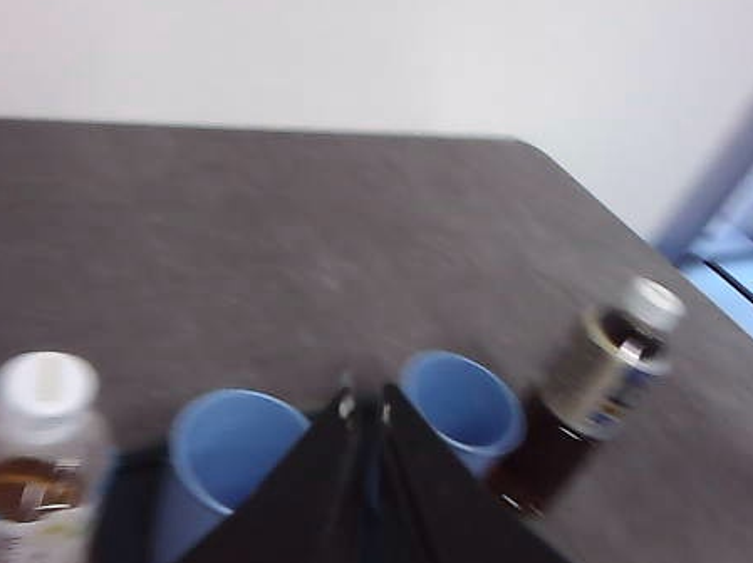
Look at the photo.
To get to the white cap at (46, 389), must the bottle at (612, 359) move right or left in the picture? left
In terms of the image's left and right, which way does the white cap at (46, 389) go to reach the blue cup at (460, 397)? right
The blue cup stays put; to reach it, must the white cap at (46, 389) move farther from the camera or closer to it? farther
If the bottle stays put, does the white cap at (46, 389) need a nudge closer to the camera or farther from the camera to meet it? farther
